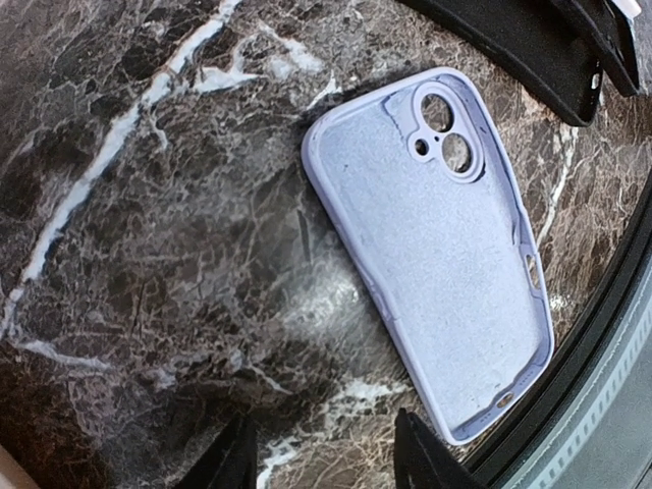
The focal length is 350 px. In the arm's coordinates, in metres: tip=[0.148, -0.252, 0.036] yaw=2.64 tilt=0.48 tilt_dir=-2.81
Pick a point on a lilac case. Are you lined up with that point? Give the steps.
Lilac case: pixel (438, 238)
Spot straight below the gripper: (300, 392)
Offset right in the picture ≈ 0.053 m
Offset up in the picture ≈ 0.053 m
Picture right, in the arm's axes = (cos(yaw), sin(yaw)) = (cos(2.64), sin(2.64)) = (-0.877, 0.481)
Picture up, in the arm's axes = (-sin(yaw), cos(yaw)) = (-0.481, -0.877)
Move = offset right × picture right + offset up × picture up = 0.053 × (-0.877, 0.481) + 0.053 × (-0.481, -0.877) = (-0.072, -0.021) m
Goal = tip + move = (0.148, -0.252) + (-0.072, -0.021) = (0.076, -0.273) m
Distance to move = √((-0.072)² + (-0.021)²) = 0.075 m
Lined up (within 0.02 m)? 0.075 ≥ 0.02, so no
